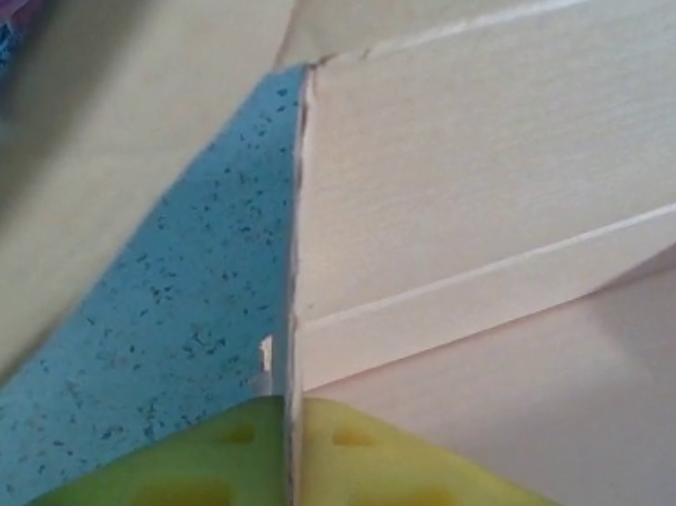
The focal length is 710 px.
1. What's the camera's distance to the point at [463, 66]?
[A] 2.8 inches [B] 1.0 inches [C] 1.7 inches [D] 4.9 inches
A
2. Give an estimate of the distance between the point at [410, 394] and the point at [212, 215].
[A] 3.7 inches [B] 7.3 inches
A
3. quick q: the point at [212, 215] under 5 inches from the cam?
[A] No [B] Yes
A
4. camera to the point at [139, 333] distance pls
[A] 8.6 inches [B] 2.0 inches [C] 4.2 inches
A
5. The point at [4, 8] vs the point at [421, 80], which is nearer the lens?
[A] the point at [421, 80] [B] the point at [4, 8]
A
6. Guess how far the point at [410, 394] is from the lens.
[A] 3.5 inches [B] 7.6 inches
B
7. Is the point at [667, 477] less than 10 inches from the camera?
[A] Yes [B] No
A
